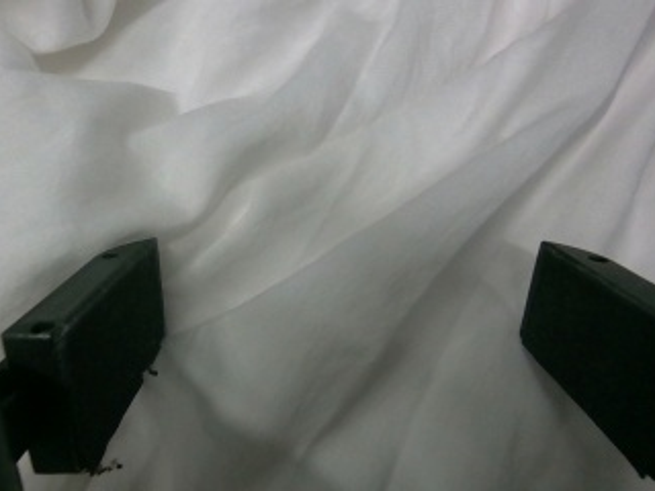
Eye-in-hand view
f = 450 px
Q: what is distance between point (459,117) and point (254,260)
Measure in centimeters.
A: 8.2 cm
Q: Who is nearer to the camera, point (187,217) or point (187,21)?
A: point (187,217)
Q: Which is at less depth: point (193,297) or point (52,369)?
A: point (52,369)
